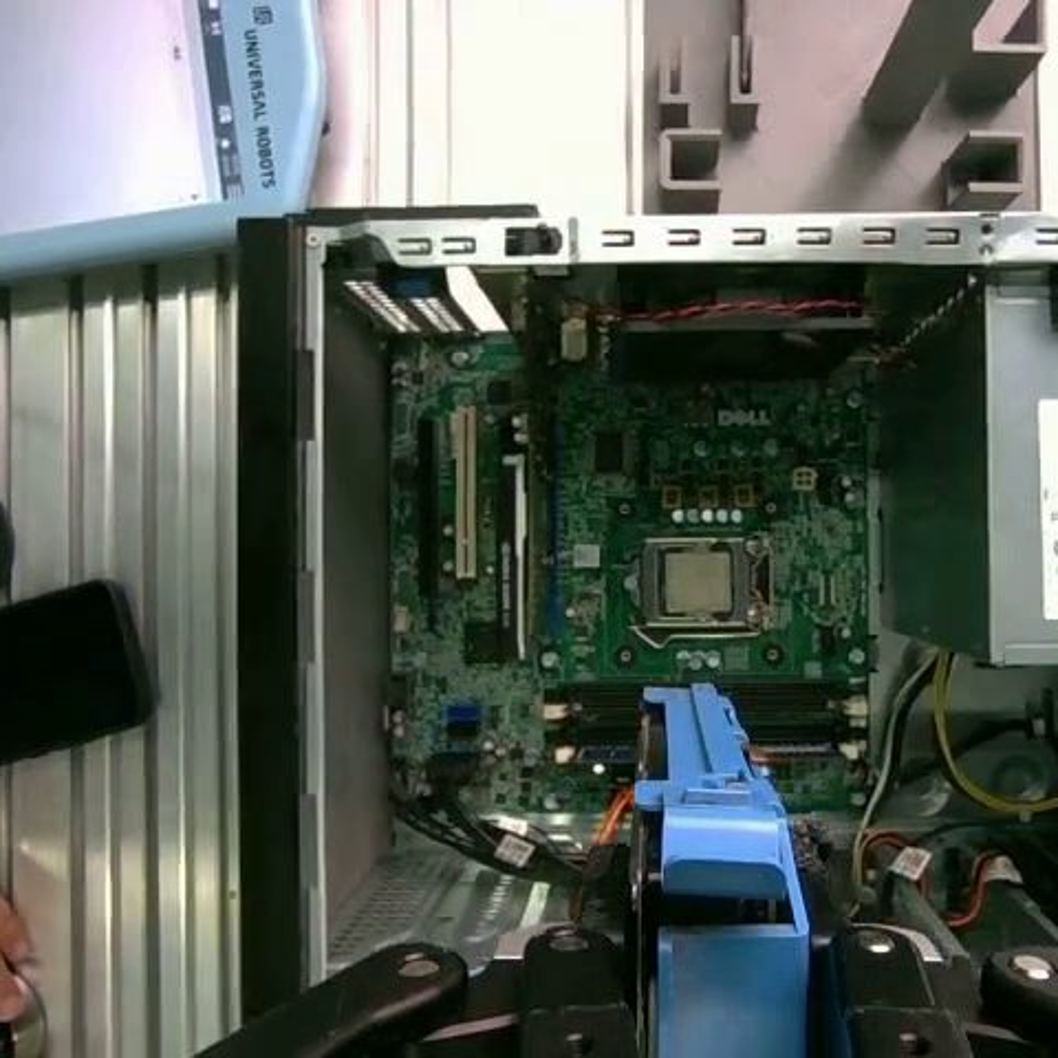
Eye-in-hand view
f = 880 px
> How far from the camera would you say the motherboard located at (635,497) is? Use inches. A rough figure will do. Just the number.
18
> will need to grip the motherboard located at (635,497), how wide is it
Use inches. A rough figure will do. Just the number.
10
